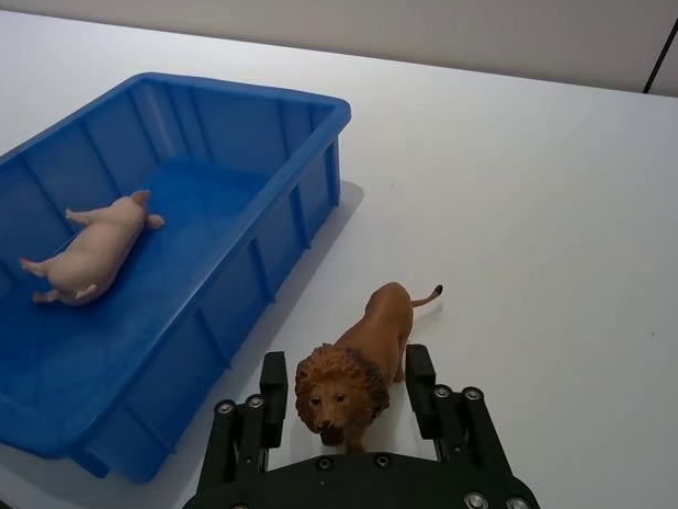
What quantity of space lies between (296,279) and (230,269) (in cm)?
7.3

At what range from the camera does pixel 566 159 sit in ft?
1.128

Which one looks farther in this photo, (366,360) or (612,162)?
(612,162)

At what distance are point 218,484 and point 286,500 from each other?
2.5cm

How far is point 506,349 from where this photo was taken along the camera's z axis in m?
0.230

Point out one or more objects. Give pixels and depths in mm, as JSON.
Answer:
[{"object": "blue box", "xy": [248, 91], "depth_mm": 298}, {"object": "brown lion", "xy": [363, 346], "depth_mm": 172}, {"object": "white table", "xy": [533, 210], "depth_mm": 305}, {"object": "pale pink pig", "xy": [90, 251], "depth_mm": 252}]

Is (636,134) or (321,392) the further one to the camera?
(636,134)

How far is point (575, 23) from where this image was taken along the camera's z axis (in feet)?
1.309

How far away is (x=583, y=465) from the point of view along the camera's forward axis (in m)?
0.188

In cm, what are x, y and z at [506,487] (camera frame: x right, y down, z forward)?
(4.0, 5.6, 10.2)

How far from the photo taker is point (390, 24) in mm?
470

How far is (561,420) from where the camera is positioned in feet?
0.663

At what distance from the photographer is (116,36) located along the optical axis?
59.1 centimetres

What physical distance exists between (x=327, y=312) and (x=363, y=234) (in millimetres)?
69

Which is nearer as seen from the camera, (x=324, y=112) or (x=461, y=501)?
(x=461, y=501)

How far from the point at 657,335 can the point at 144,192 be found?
0.320 m

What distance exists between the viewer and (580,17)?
1.294ft

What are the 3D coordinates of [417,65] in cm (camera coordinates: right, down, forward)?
(8.6, -20.8, 47.3)
